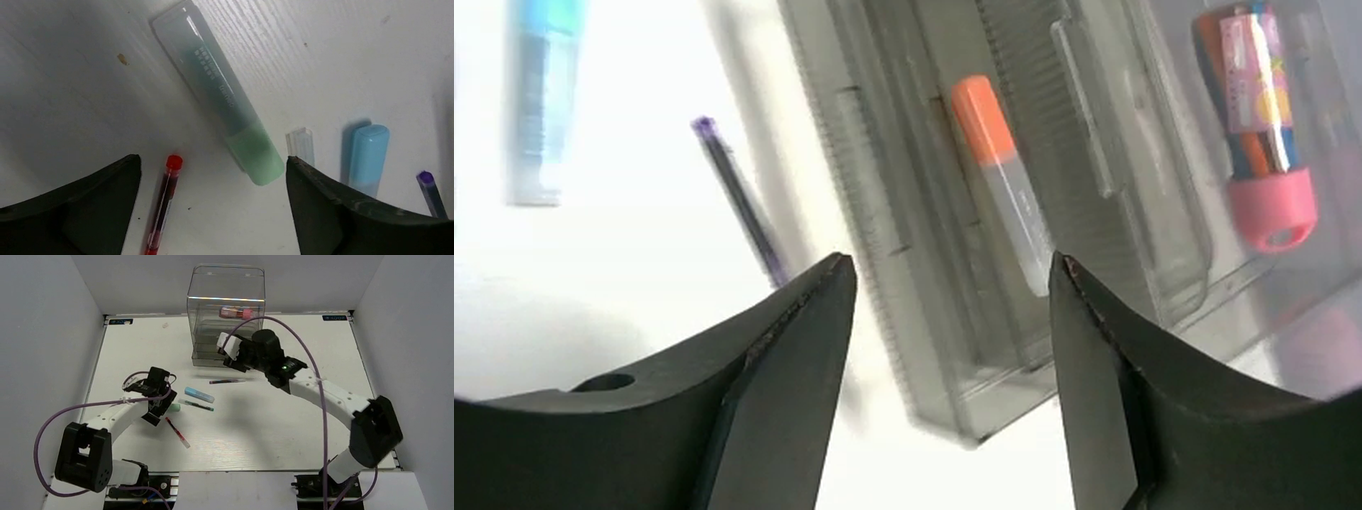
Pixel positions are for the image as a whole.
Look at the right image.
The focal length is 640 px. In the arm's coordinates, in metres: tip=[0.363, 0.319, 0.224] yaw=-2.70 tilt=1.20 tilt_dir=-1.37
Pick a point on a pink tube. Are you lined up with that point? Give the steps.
Pink tube: at (1256, 125)
Going straight down, the gripper lands at: (743, 314)
Offset right in the picture ≈ 0.214 m
Offset up in the picture ≈ 0.099 m
Picture right, in the arm's axes = (cos(yaw), sin(yaw)) = (cos(-2.70), sin(-2.70)) = (-0.904, -0.427)
Picture up, in the arm's axes = (-sin(yaw), cos(yaw)) = (0.427, -0.904)
Move = offset right × picture right + offset up × picture up = 0.214 × (-0.904, -0.427) + 0.099 × (0.427, -0.904) = (-0.151, -0.181) m
Goal = tip + move = (0.363, 0.319) + (-0.151, -0.181) = (0.212, 0.138) m
Length of the move = √((-0.151)² + (-0.181)²) = 0.236 m
Lined up (within 0.02 m)? 0.236 ≥ 0.02, so no
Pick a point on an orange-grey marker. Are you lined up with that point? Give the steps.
Orange-grey marker: at (1004, 180)
Going straight down, the gripper lands at: (743, 314)
Offset right in the picture ≈ 0.103 m
Offset up in the picture ≈ 0.068 m
Picture right, in the arm's axes = (cos(yaw), sin(yaw)) = (cos(-2.70), sin(-2.70)) = (-0.904, -0.427)
Picture up, in the arm's axes = (-sin(yaw), cos(yaw)) = (0.427, -0.904)
Move = offset right × picture right + offset up × picture up = 0.103 × (-0.904, -0.427) + 0.068 × (0.427, -0.904) = (-0.064, -0.105) m
Goal = tip + move = (0.363, 0.319) + (-0.064, -0.105) = (0.299, 0.214) m
Length of the move = √((-0.064)² + (-0.105)²) = 0.123 m
Lined up (within 0.02 m)? 0.123 ≥ 0.02, so no
